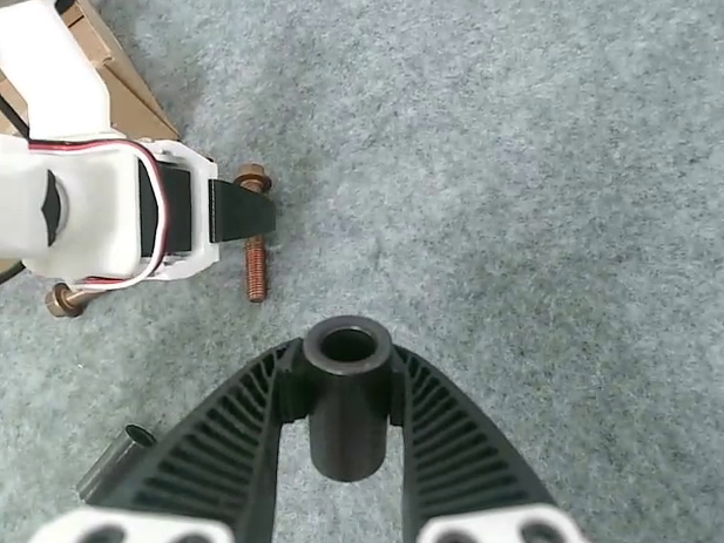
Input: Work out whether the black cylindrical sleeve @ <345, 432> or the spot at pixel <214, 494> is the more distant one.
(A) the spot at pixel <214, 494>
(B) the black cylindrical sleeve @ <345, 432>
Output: B
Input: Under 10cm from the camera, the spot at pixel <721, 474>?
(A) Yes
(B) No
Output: B
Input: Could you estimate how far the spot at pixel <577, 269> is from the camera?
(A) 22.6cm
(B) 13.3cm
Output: A
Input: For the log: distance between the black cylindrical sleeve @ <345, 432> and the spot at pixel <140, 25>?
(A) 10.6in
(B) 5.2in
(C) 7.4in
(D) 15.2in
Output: D
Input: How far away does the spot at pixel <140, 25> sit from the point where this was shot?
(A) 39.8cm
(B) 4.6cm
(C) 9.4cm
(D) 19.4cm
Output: A
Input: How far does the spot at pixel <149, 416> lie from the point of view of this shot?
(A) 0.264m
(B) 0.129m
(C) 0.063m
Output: A
